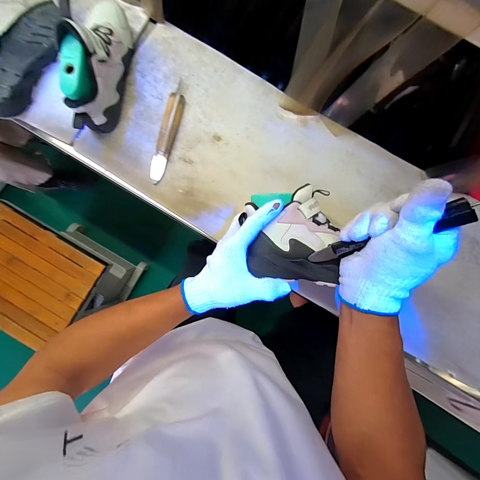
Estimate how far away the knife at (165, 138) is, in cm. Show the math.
Opposite edges: (182, 80), (153, 184)
Actual size across the line of sight ≈ 19.1 cm
Apparent size = √((182 - 153)² + (184 - 80)²) = 108 px
Focal length ≈ 240 px
Distance = focal length × actual size / apparent size = 240 × 19.1 / 108 = 42.4 cm
